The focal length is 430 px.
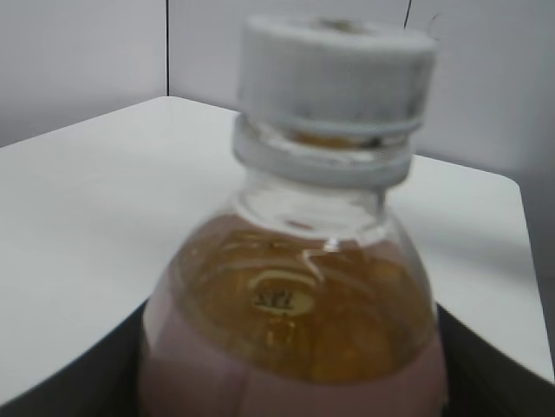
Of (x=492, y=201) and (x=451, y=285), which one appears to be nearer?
(x=451, y=285)

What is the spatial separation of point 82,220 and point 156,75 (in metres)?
0.44

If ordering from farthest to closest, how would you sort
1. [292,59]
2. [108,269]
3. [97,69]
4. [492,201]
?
[97,69] → [292,59] → [492,201] → [108,269]

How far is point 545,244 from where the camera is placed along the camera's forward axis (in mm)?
606

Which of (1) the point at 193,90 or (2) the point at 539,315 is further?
(1) the point at 193,90

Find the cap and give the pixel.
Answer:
[336, 62]

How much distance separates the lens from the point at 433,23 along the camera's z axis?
565 millimetres

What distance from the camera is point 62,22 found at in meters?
0.59

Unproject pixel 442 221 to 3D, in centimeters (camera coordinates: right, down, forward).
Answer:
(17.5, 3.0, 45.5)

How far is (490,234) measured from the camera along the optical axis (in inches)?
17.40

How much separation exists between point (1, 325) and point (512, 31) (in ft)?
1.98

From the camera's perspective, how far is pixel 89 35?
62.8 centimetres

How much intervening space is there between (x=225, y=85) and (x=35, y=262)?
47.1 cm

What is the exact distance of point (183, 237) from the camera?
0.38 m

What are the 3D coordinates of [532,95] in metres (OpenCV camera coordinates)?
(0.325, -0.125, 0.550)

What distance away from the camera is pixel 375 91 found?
60.0cm

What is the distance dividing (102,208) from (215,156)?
0.17 meters

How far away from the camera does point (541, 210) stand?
0.59 metres
